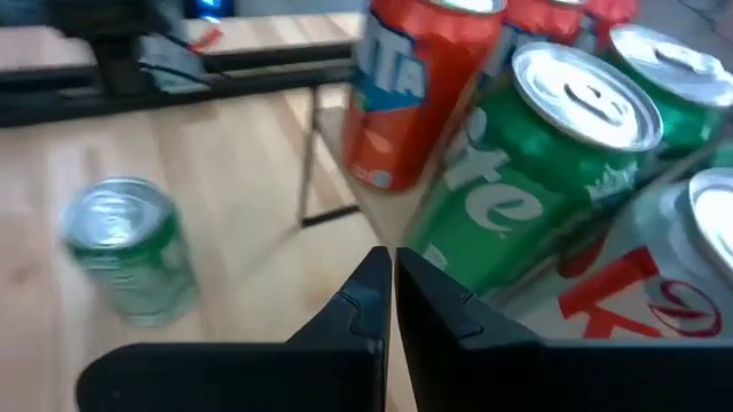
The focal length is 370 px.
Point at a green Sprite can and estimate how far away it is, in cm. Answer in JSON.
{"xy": [556, 136], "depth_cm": 11.7}
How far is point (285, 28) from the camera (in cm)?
59.6
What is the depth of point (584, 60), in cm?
13.9
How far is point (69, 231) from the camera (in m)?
0.21
